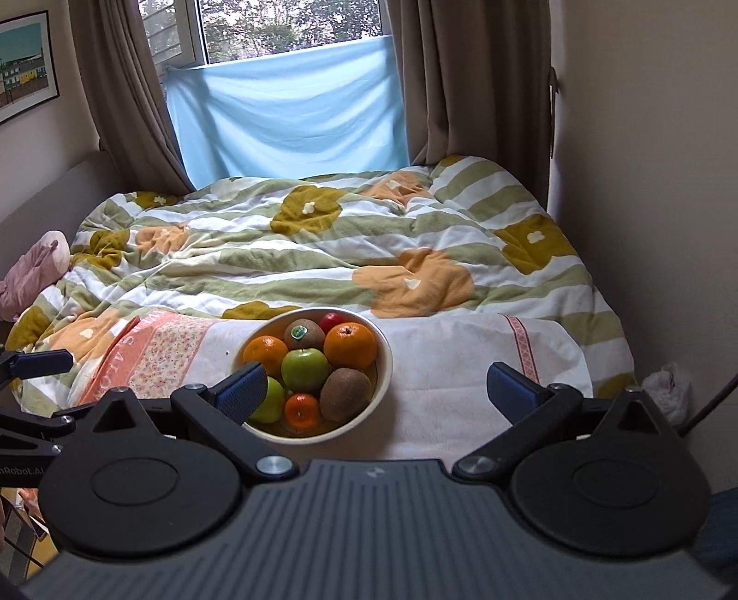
Operator: How far is the cream bowl at (384, 369) from me, looking through this camera?
A: 1067 millimetres
B: 374 millimetres
C: 632 millimetres
Robot: B
Operator: Need depth of point (144, 37) from the camera.
A: 103 millimetres
B: 470 millimetres
C: 1006 millimetres
D: 220 millimetres
Robot: C
Operator: Guess how far the white towel at (461, 365) is from the lens.
A: 402 millimetres
B: 219 millimetres
Robot: A
Operator: the depth at point (217, 212)?
A: 736 millimetres
B: 1214 millimetres
Robot: B
